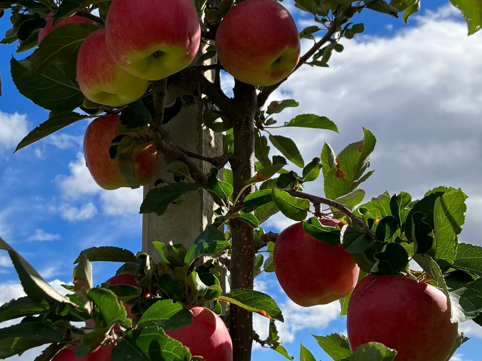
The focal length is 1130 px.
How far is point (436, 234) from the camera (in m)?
0.88
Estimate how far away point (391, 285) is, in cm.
88.2
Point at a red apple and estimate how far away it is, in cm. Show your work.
Location: (403, 321)
Edge pixels: (353, 290), (452, 352)
Span in the image = sqrt((452 - 353)**2 + (352 - 290)**2) = 117 px
Actual span ~ 9.0 cm
Depth = focal length * actual span / span in the image = 1130 * 9.0 / 117 = 86.9 cm
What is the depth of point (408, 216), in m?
0.91
